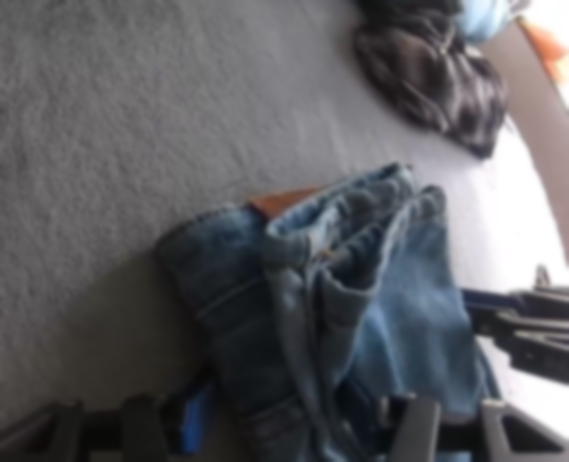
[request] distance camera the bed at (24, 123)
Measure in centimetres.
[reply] 12.6 cm
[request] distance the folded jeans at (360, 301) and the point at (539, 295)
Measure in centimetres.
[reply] 18.8 cm
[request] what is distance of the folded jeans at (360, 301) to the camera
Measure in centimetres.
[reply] 12.9 cm
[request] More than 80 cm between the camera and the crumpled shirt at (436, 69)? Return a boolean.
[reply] false
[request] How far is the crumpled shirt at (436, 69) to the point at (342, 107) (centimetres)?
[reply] 13.4 cm
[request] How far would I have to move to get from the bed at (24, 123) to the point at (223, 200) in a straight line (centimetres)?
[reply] 9.0 cm
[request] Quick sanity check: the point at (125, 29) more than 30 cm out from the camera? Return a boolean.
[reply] false
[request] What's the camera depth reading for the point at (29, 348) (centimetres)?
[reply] 10.5 cm
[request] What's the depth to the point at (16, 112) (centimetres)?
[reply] 12.4 cm
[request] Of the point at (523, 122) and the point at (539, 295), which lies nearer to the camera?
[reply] the point at (539, 295)
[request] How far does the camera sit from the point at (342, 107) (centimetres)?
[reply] 27.7 cm
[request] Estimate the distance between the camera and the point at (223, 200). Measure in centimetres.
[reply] 17.9 cm
